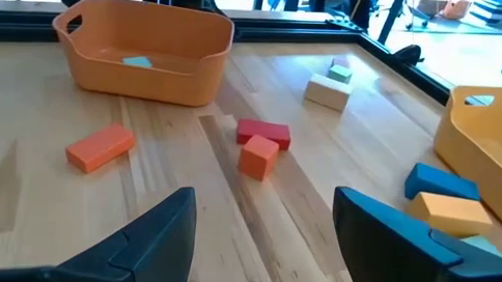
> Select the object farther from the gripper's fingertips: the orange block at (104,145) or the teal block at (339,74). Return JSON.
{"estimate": "teal block"}
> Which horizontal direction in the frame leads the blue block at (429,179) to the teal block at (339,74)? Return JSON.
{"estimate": "left"}
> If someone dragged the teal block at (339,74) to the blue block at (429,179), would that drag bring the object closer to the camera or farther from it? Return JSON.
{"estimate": "closer"}
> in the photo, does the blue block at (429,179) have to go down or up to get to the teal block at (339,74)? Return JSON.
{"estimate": "up"}
